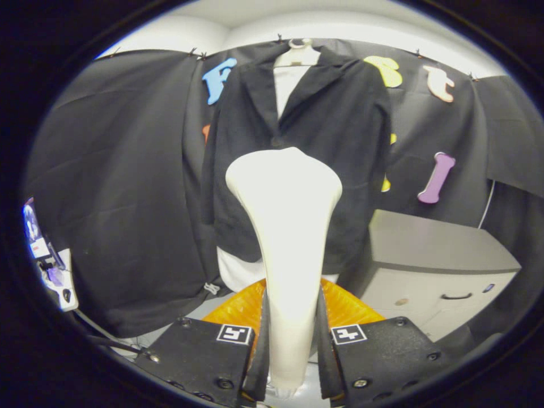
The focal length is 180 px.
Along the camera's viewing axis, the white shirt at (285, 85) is 33.6 centimeters out.
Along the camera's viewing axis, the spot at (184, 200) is 99.1 centimeters out.
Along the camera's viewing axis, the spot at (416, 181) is 63.8 centimeters out.
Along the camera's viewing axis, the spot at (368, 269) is 28.3 centimeters out.
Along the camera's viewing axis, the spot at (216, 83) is 81.4 centimeters out.
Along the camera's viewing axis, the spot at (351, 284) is 35.2 centimeters out.
